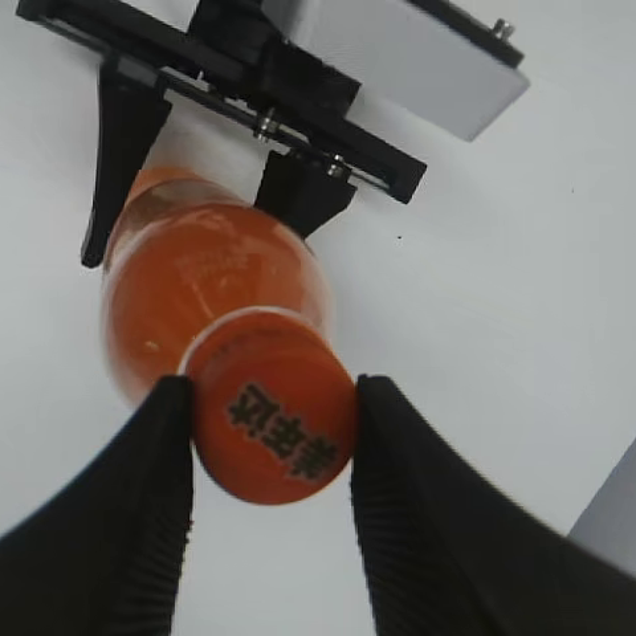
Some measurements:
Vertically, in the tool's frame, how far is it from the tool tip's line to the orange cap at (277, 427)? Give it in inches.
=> up 0.3
